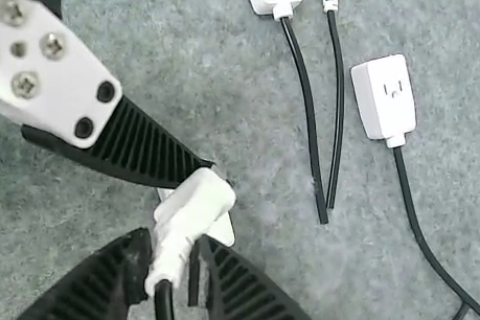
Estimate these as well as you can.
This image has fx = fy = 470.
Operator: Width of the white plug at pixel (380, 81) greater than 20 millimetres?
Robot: Yes.
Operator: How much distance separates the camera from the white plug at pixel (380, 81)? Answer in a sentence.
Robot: Along the camera's viewing axis, the white plug at pixel (380, 81) is 28.8 centimetres out.
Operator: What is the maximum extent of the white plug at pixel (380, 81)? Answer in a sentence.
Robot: Along its longest axis, the white plug at pixel (380, 81) measures 5.4 centimetres.
